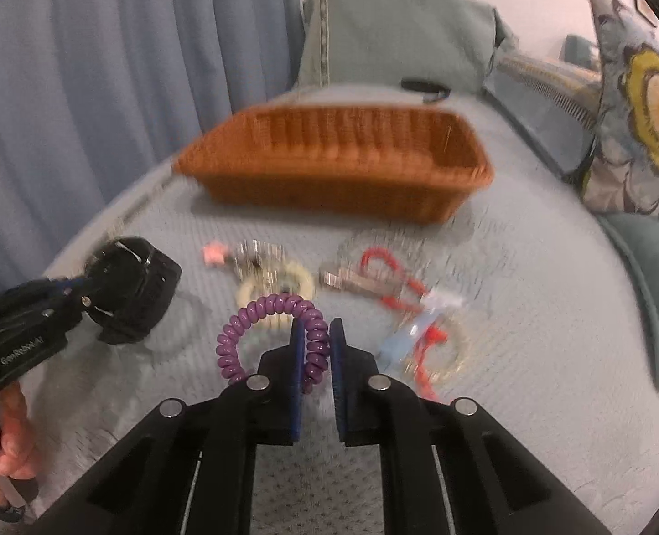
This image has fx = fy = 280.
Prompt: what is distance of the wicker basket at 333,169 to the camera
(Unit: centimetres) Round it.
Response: 19 cm

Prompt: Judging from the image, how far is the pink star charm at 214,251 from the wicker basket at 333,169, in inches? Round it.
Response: 5 in

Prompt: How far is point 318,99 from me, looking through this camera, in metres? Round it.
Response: 0.70 m

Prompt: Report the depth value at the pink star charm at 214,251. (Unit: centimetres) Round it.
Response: 22 cm

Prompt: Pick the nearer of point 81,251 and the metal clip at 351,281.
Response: the metal clip at 351,281

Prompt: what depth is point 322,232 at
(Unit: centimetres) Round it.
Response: 24 cm

